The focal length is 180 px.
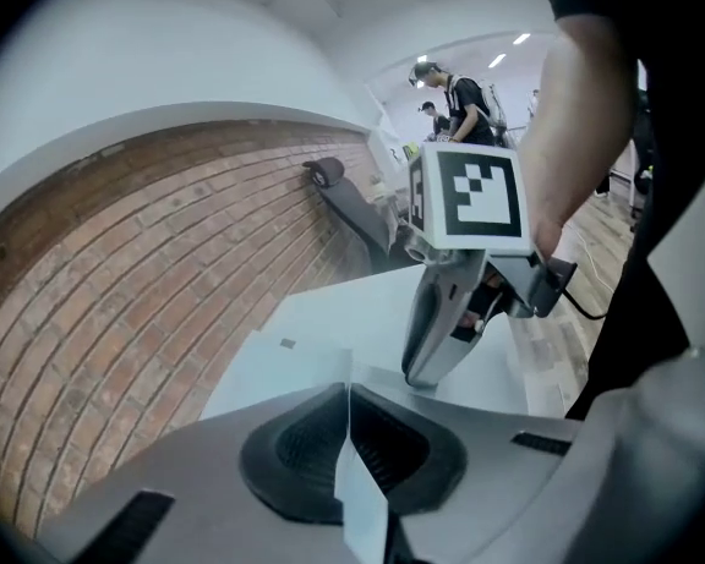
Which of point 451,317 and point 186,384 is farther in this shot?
point 186,384

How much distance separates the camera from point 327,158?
91.3 cm

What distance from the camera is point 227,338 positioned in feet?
1.400

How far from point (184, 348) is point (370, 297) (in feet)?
1.510

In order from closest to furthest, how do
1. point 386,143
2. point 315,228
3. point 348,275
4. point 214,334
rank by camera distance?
1. point 214,334
2. point 315,228
3. point 348,275
4. point 386,143

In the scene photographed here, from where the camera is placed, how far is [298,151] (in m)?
0.869

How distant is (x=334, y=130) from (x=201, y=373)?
74.25 inches

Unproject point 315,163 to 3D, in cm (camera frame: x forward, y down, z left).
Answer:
(77.0, -55.3, 16.8)

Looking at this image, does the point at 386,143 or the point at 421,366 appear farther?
the point at 386,143

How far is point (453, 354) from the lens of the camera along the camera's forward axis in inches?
4.98

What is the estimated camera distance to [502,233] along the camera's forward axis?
88mm

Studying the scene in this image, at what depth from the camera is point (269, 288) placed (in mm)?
586

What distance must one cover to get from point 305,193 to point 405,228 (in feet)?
1.940

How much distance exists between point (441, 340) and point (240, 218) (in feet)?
2.134

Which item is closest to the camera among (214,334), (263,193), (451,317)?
(451,317)

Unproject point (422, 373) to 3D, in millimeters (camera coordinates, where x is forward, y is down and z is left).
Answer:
(144, 79, -62)

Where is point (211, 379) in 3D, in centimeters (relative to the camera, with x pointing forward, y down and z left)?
(35.8, 24.5, 35.9)

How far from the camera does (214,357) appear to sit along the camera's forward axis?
384mm

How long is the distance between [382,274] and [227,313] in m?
0.433

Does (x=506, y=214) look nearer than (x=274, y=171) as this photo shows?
Yes

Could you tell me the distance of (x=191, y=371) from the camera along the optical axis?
1.065 feet

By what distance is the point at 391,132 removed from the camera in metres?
2.767

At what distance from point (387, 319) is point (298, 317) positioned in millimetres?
265
